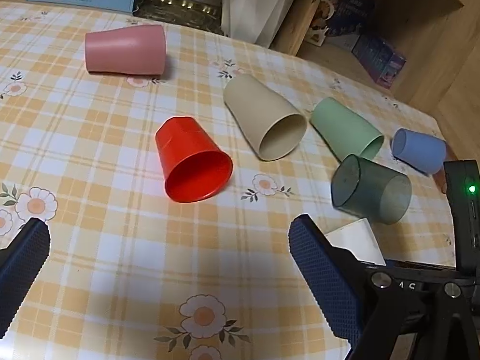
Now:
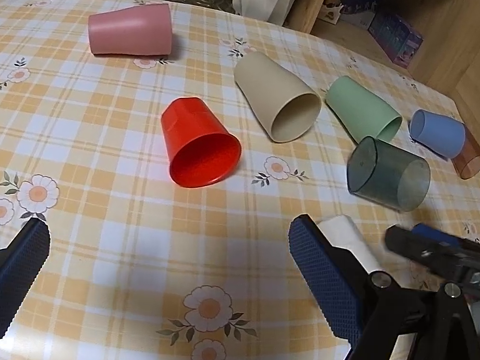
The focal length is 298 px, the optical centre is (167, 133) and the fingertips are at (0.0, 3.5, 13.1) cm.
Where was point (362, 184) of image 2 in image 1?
[346, 199]
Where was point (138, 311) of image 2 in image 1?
[136, 319]
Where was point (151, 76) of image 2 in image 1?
[144, 95]
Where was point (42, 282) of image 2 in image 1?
[41, 291]
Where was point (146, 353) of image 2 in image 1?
[144, 359]
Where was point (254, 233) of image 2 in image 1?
[244, 245]
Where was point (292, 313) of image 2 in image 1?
[282, 320]
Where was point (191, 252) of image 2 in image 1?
[185, 263]
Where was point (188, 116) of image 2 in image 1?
[182, 134]
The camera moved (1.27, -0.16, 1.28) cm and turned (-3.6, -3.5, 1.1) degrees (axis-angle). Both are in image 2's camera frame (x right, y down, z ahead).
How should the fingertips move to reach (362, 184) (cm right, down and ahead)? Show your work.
In image 1: (346, 199)
Lens distortion: too large to triangulate
Depth by eye ≈ 26.4 cm
Right of the camera ≈ 20.8 cm
Down from the camera ≈ 5.5 cm
From the fingertips = (right, down, depth) − fingertips = (20.8, 5.5, 26.4) − (0.0, 3.5, 13.1) = (20.8, 2.0, 13.3) cm
Between the fingers? no
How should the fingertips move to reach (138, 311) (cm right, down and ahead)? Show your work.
In image 1: (136, 319)
Lens distortion: noticeable, but triangulation still works here
Corrected for the turn = (136, 319) rotated by (3.6, 3.5, -1.1) degrees = (158, 294)
Parallax in x = 158 − 138 = 20 px
Pixels from centre = 158 − 167 = -9 px
Depth = (focal length × move right − pixels from centre × move ahead) / parallax = (298 × 1.27 − (-9) × 1.28) / 20 = (378.46 − (-11.52)) / 20 = 389.98 / 20 = 19.5 cm
Right of the camera ≈ -2.2 cm
Down from the camera ≈ 13.5 cm
From the fingertips = (right, down, depth) − fingertips = (-2.2, 13.5, 19.5) − (0.0, 3.5, 13.1) = (-2.2, 10.0, 6.4) cm
Between the fingers? no
